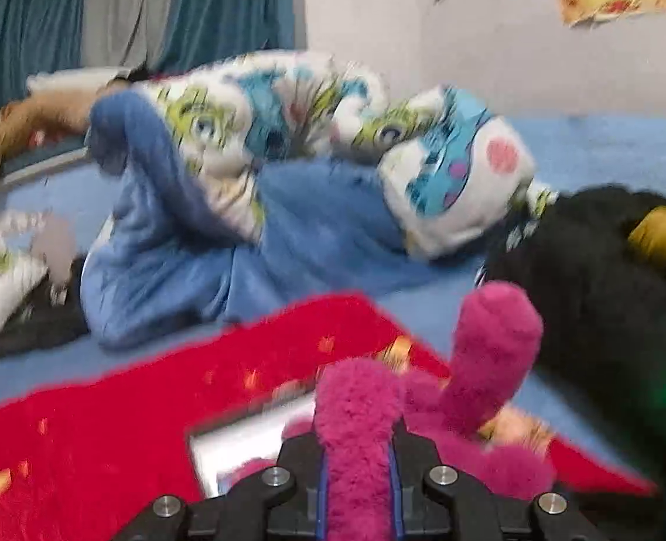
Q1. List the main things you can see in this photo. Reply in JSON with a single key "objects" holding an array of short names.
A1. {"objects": ["pink plush", "black gripper", "red blanket", "blue blanket with a cartoon print", "fuzzy black object", "curtains", "wall"]}

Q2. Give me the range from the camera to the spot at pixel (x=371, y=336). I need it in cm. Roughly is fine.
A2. about 50 centimetres

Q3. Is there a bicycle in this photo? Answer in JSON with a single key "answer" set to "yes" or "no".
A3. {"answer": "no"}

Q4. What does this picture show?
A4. A black gripper is at a fuzzy pink plush over a red blanket, with a rumpled blue and white cartoon-print blanket behind it and curtains in the background.

